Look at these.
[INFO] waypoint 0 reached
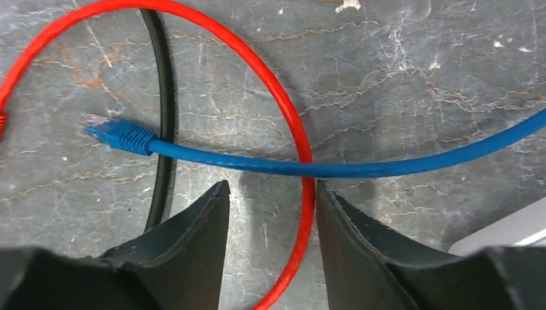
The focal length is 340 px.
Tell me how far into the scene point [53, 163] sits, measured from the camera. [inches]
7.3 in

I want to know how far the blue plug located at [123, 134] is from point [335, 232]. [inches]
4.4 in

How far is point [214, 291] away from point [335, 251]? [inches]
1.7 in

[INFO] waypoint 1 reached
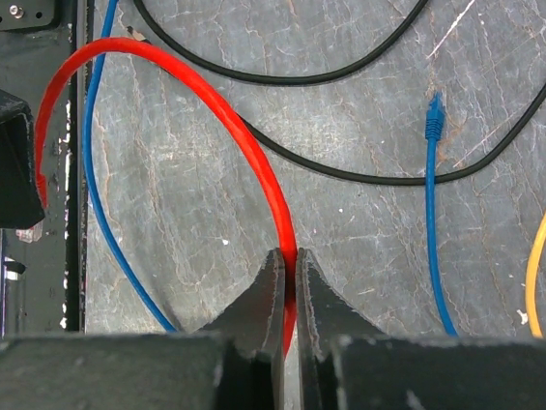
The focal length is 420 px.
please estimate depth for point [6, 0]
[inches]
15.5 in

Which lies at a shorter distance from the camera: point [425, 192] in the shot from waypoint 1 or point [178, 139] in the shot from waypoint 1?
point [425, 192] in the shot from waypoint 1

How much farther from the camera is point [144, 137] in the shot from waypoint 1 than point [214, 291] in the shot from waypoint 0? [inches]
9.9 in

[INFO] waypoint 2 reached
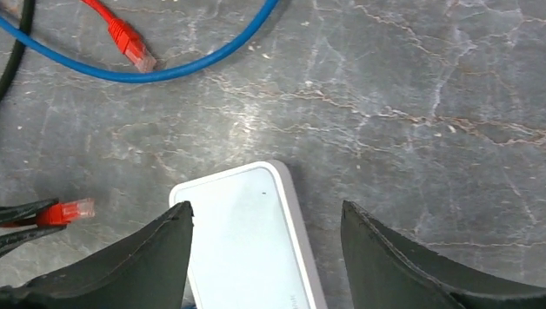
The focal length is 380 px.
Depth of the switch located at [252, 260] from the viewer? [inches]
8.0 in

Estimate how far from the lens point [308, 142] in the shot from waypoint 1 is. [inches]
13.3 in

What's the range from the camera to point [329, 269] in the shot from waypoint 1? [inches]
12.8 in

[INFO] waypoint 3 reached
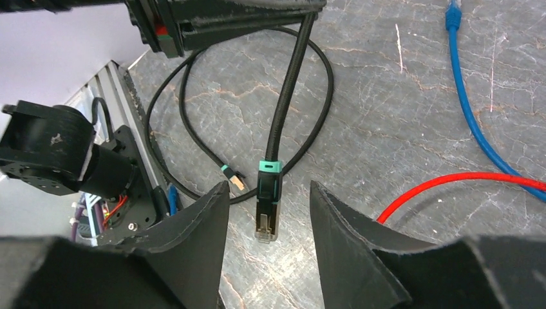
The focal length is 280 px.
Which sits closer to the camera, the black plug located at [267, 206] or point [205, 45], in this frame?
the black plug located at [267, 206]

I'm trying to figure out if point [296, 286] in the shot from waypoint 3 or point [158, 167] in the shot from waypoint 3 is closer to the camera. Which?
point [296, 286] in the shot from waypoint 3

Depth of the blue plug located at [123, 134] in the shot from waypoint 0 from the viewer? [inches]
6.3 in

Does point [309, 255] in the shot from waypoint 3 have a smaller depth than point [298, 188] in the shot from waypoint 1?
yes

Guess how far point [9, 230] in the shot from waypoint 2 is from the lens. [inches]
10.2 in

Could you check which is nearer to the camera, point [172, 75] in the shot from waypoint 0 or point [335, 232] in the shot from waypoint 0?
point [335, 232] in the shot from waypoint 0

